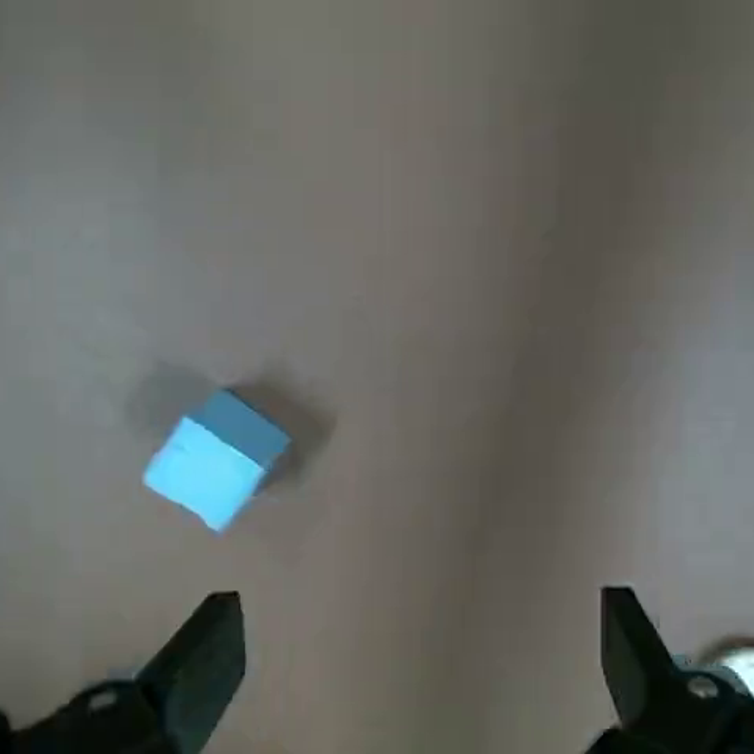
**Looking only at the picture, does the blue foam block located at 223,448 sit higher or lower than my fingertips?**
Higher.

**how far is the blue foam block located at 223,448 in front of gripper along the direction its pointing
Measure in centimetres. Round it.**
22 centimetres.

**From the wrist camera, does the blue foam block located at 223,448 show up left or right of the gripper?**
Left.

